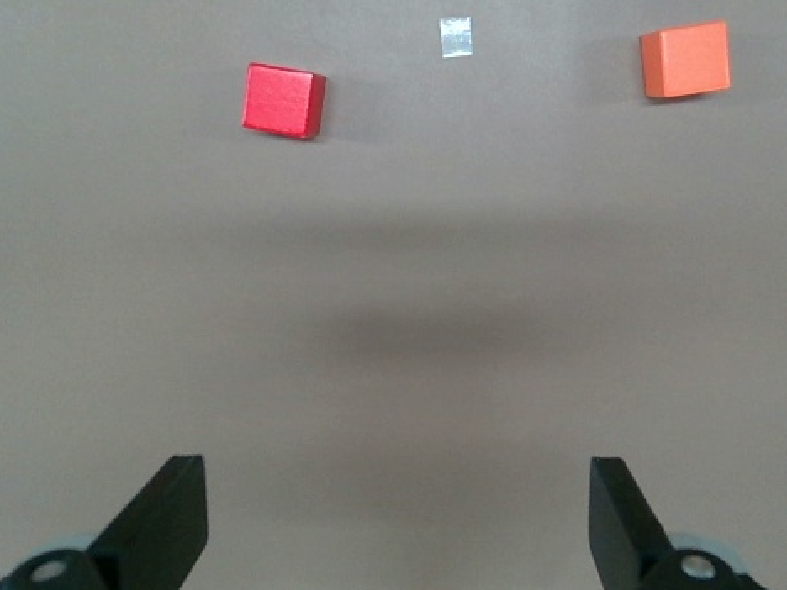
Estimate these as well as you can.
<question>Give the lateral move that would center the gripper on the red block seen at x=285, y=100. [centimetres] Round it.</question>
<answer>left 11</answer>
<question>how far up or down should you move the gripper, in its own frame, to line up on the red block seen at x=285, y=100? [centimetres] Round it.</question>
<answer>up 13</answer>
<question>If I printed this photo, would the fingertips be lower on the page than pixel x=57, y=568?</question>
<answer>no</answer>
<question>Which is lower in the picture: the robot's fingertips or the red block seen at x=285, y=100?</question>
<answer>the robot's fingertips</answer>
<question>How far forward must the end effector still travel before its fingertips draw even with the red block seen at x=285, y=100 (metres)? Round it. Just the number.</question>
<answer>0.34</answer>
